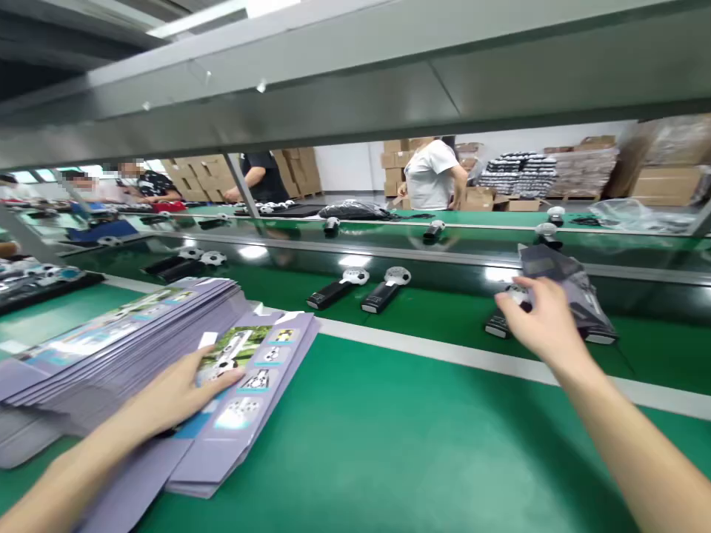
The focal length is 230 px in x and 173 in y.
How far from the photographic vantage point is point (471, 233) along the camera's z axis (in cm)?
113.2

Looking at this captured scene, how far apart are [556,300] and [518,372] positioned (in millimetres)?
148

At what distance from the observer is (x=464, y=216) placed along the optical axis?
1.356m

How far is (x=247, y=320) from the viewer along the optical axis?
0.472 meters

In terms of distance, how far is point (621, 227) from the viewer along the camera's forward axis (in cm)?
80.0

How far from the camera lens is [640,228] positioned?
769 millimetres

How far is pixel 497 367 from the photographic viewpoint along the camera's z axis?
303 millimetres

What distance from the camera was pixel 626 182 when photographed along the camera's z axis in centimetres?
418.0

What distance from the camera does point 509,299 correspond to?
0.263 metres

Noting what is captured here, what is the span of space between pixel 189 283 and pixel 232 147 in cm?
122.5

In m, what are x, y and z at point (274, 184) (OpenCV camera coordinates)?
(-0.676, -0.932, 2.058)

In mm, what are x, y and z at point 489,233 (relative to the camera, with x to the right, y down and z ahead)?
(633, -209, 1014)

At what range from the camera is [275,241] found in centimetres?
157.1

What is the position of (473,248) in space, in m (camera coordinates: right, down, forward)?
(0.696, -0.142, 1.280)
